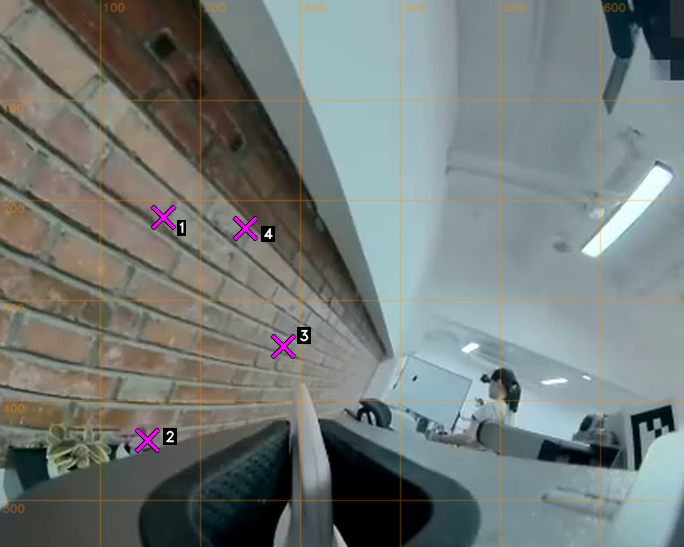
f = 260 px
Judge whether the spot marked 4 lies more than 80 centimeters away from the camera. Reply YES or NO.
NO
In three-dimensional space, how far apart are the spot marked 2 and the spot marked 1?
33.5 centimeters
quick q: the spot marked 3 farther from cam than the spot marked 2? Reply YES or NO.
YES
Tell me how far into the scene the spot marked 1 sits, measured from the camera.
32.8 centimeters
